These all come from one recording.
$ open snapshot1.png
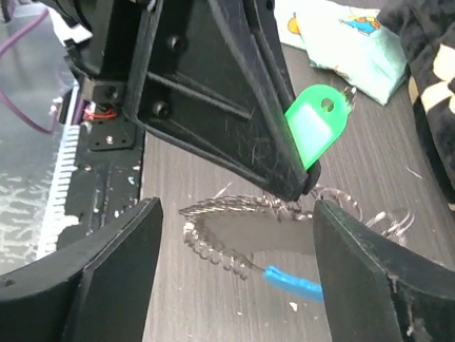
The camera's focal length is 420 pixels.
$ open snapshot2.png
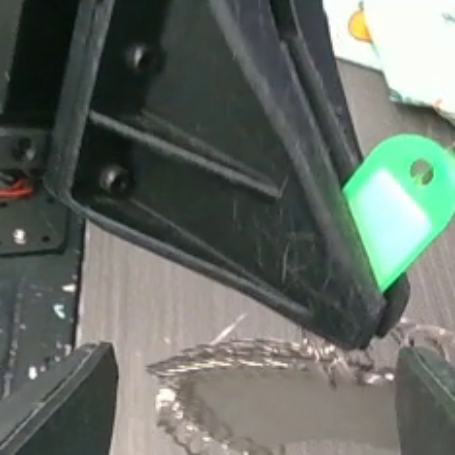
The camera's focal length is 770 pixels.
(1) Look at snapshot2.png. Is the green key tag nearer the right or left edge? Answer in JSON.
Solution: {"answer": "right"}
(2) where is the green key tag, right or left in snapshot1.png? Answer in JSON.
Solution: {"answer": "right"}
